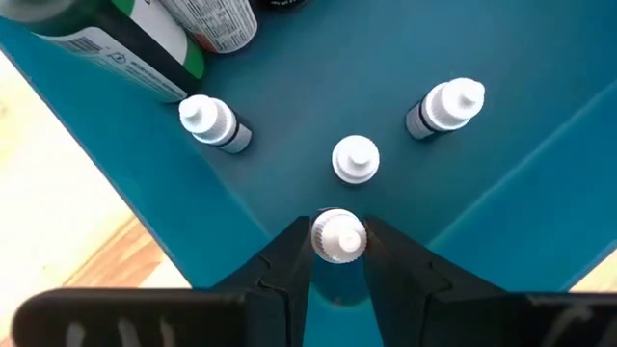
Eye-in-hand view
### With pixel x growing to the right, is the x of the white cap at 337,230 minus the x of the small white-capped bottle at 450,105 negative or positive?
Negative

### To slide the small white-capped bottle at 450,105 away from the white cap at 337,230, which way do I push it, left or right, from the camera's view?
Right

